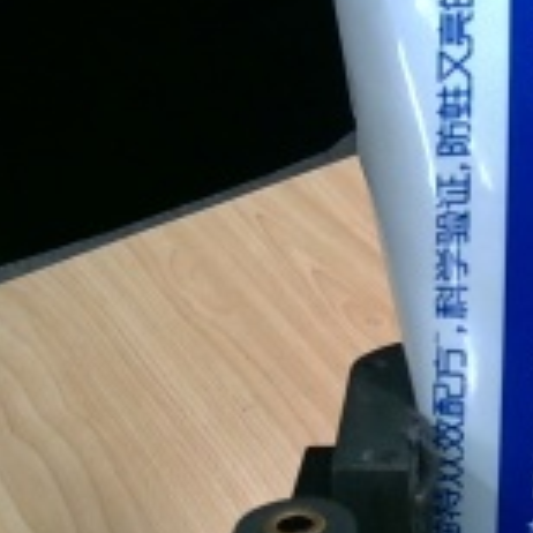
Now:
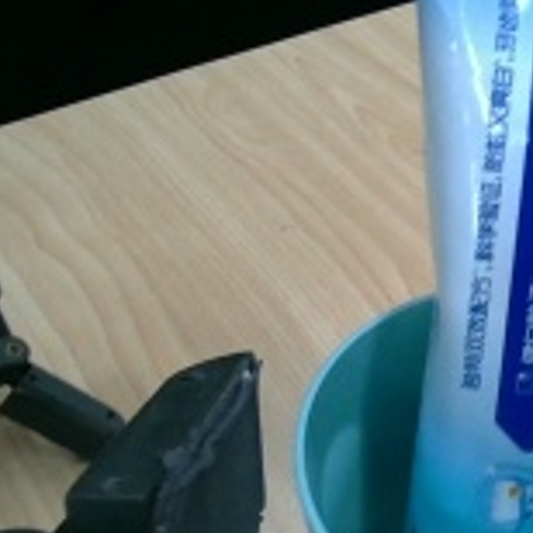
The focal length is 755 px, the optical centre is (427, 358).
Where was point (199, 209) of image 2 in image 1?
[164, 387]
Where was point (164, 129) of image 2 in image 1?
[131, 296]
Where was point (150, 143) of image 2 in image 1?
[118, 312]
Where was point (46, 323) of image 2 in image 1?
[19, 517]
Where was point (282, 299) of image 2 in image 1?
[243, 488]
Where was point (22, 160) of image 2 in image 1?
out of view
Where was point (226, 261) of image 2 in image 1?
[190, 445]
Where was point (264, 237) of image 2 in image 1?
[226, 418]
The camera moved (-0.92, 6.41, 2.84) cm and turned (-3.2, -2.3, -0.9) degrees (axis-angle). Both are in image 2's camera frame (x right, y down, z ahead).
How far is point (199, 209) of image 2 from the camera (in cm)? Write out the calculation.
In image 1: (164, 387)
Lens distortion: small
With the camera's turn undone = (164, 387) rotated by (3.2, 2.3, 0.9) degrees = (198, 341)
Parallax in y = 341 - 209 = 132 px
Pixels from centre = 341 - 358 = -17 px
Depth = (focal length · move down - pixels from centre · move ahead) / parallax = (755 · 6.41 - (-17) · 2.84) / 132 = (4839.55 - (-48.28)) / 132 = 4887.83 / 132 = 37.0 cm
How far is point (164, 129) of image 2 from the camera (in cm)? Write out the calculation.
In image 1: (131, 296)
Lens distortion: small
With the camera's turn undone = (131, 296) rotated by (3.2, 2.3, 0.9) degrees = (165, 250)
Parallax in y = 250 - 129 = 121 px
Pixels from centre = 250 - 358 = -108 px
Depth = (focal length · move down - pixels from centre · move ahead) / parallax = (755 · 6.41 - (-108) · 2.84) / 121 = (4839.55 - (-306.72)) / 121 = 5146.27 / 121 = 42.5 cm
